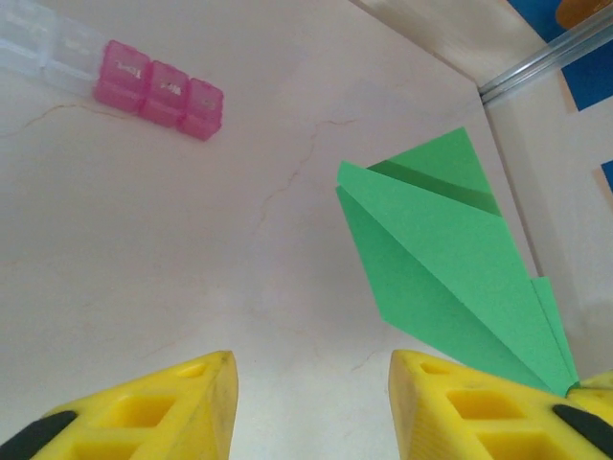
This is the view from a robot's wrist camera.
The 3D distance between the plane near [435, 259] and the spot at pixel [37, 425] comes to 20.1 centimeters.
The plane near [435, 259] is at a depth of 22.1 centimeters.
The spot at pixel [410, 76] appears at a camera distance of 57.9 centimeters.
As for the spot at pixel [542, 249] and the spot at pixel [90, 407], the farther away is the spot at pixel [542, 249].
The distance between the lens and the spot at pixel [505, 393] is 6.9 centimeters.
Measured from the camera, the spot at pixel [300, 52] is 41.8 centimeters away.
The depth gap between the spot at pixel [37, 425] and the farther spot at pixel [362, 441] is 24.1 centimeters.
